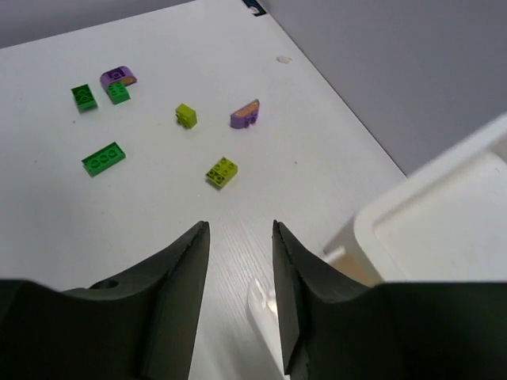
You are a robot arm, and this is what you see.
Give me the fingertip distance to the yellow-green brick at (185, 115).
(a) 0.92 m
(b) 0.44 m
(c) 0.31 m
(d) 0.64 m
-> b
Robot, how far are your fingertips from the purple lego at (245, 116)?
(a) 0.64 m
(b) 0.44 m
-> b
